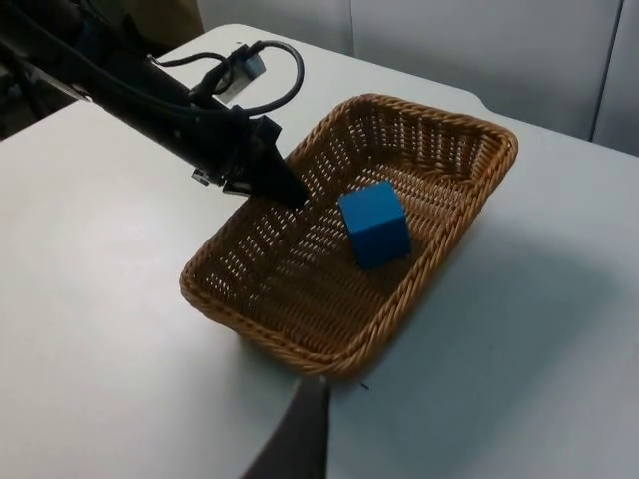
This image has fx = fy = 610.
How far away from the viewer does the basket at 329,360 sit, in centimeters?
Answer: The basket at 329,360 lies at roughly 44.2 centimeters from the camera.
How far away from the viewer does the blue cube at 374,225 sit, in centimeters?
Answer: The blue cube at 374,225 lies at roughly 54.3 centimeters from the camera.
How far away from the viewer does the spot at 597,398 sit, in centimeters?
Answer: The spot at 597,398 lies at roughly 47.1 centimeters from the camera.
